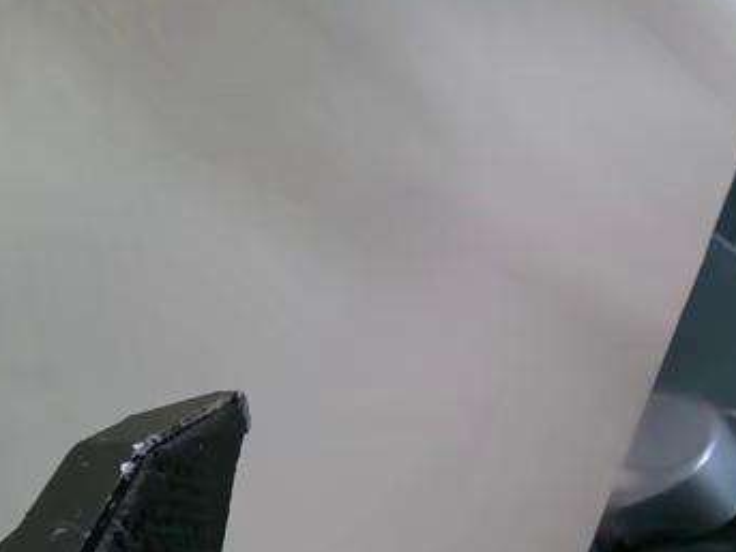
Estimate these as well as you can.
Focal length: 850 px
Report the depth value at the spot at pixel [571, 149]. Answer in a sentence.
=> In camera coordinates, the spot at pixel [571, 149] has a depth of 299 mm.
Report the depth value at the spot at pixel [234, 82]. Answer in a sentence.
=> In camera coordinates, the spot at pixel [234, 82] has a depth of 242 mm.
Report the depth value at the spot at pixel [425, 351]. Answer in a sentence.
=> In camera coordinates, the spot at pixel [425, 351] has a depth of 227 mm.
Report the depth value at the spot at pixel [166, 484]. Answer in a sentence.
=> In camera coordinates, the spot at pixel [166, 484] has a depth of 78 mm.
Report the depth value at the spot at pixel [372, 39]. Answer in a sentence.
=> In camera coordinates, the spot at pixel [372, 39] has a depth of 276 mm.
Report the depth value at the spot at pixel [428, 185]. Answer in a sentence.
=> In camera coordinates, the spot at pixel [428, 185] has a depth of 257 mm.
